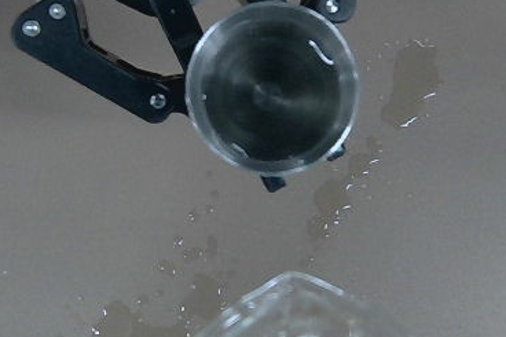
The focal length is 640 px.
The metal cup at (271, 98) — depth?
18.0 cm.

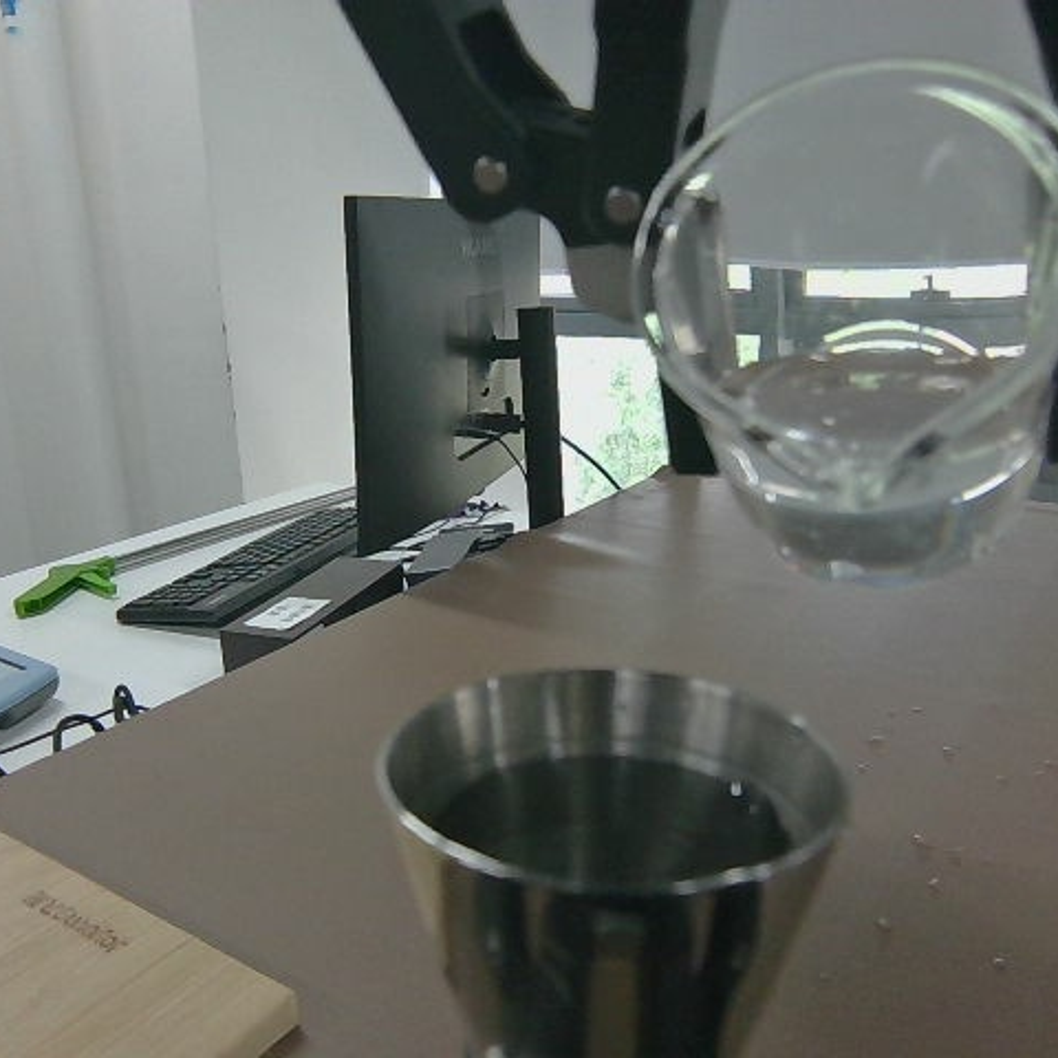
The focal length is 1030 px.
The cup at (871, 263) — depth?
11.5 cm.

